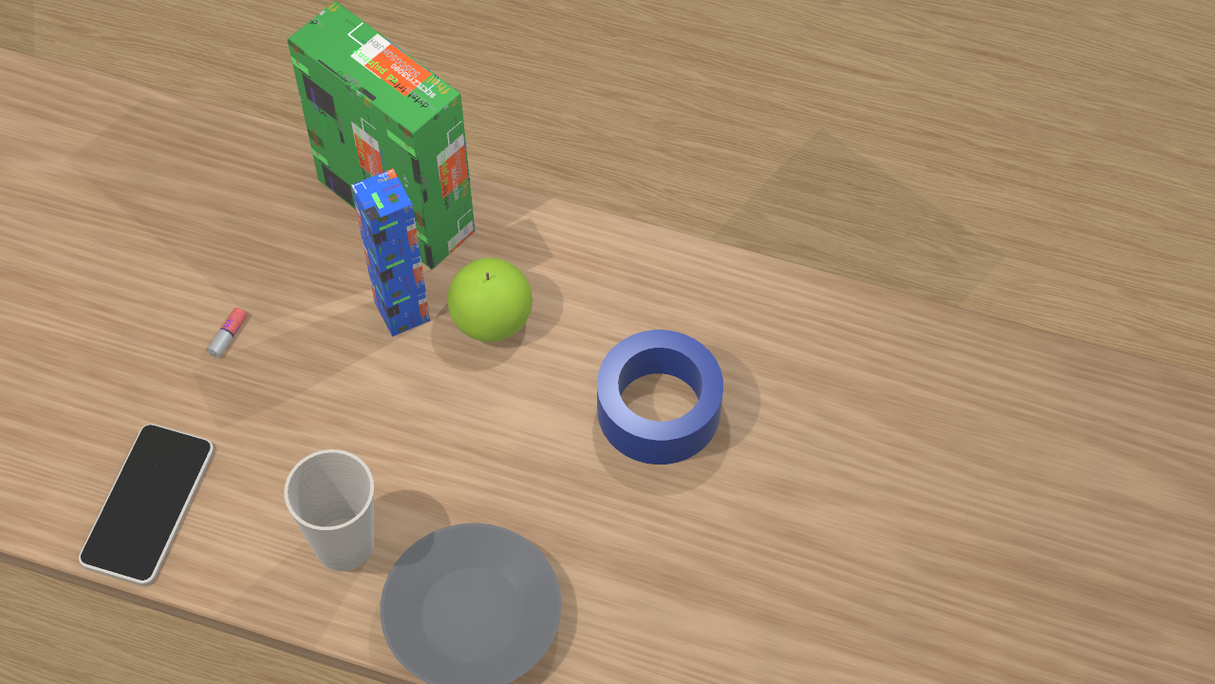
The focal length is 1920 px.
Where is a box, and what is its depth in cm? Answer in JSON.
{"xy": [392, 251], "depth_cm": 169.2}
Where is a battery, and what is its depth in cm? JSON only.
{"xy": [227, 332], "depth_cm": 179.4}
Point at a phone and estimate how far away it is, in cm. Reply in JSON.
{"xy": [146, 504], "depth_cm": 171.0}
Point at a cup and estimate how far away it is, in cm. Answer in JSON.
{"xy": [333, 502], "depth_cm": 168.4}
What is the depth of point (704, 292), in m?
1.833
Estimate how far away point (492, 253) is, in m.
1.855
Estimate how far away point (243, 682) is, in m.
2.589
